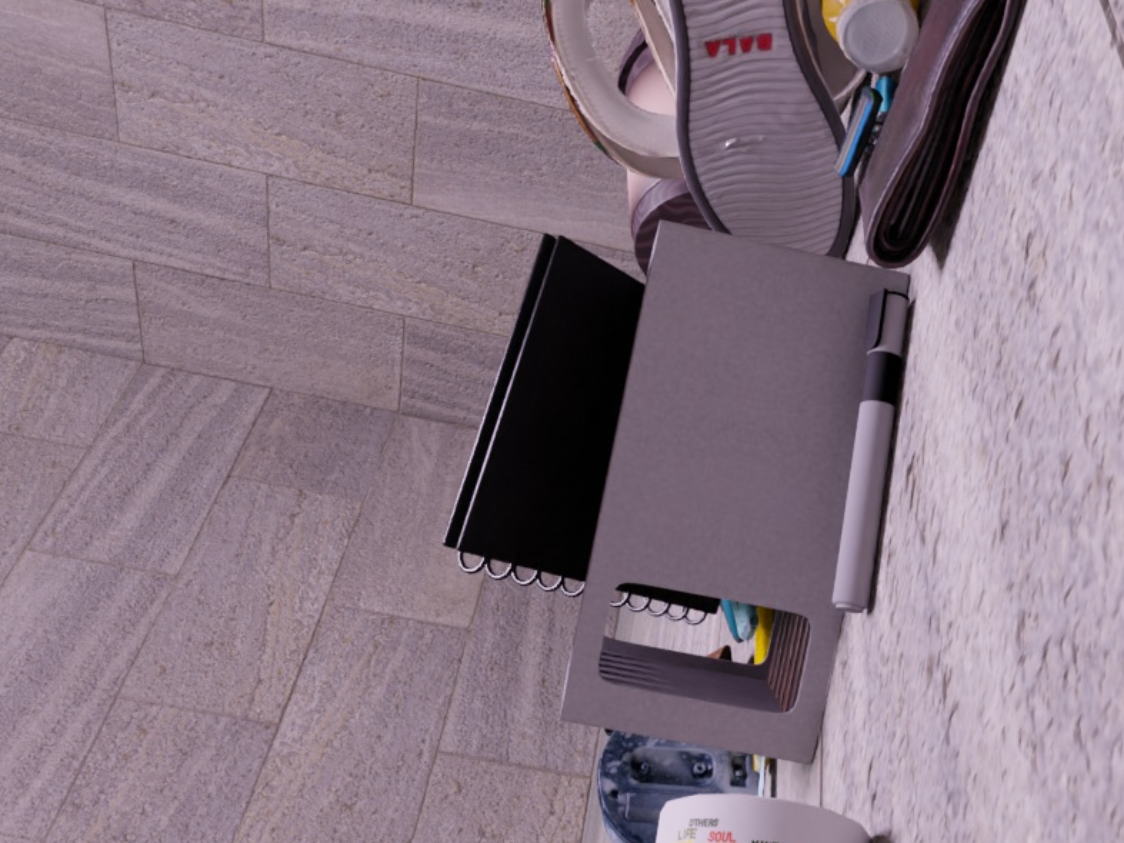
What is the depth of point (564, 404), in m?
0.716
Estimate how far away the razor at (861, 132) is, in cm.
66.3
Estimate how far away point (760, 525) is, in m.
0.582
